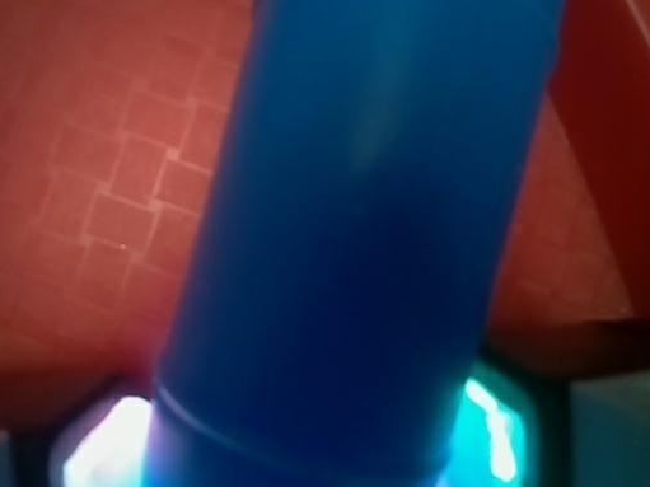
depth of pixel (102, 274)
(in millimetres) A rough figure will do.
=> 71 mm.
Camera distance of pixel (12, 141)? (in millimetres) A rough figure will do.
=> The camera is 68 mm from pixel (12, 141).
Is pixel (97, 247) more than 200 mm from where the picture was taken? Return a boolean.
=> false
